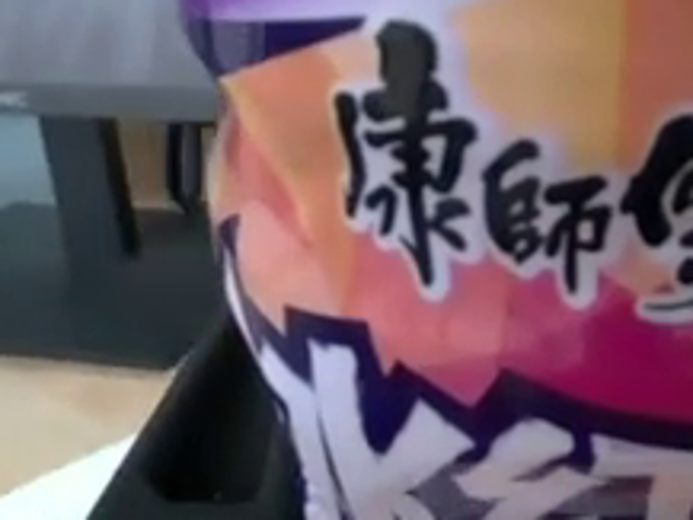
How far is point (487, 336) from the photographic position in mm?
65

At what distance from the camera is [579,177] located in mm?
59

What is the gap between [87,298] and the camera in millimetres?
579

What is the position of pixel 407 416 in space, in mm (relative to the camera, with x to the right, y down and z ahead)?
(4, 10, 71)

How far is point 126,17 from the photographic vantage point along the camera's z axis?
518mm

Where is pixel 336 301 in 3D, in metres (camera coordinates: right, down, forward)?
(0.000, 0.003, 0.069)

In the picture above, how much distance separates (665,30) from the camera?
5.3 centimetres

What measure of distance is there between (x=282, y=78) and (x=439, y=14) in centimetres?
1.2

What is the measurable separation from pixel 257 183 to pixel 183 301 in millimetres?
494

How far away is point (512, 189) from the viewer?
60mm

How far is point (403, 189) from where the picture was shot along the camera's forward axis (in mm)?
63

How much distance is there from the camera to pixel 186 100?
51.0 centimetres

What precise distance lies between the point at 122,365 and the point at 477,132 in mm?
463

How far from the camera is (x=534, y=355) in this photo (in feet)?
0.213

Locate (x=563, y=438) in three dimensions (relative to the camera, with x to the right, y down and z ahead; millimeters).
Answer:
(14, 12, 68)
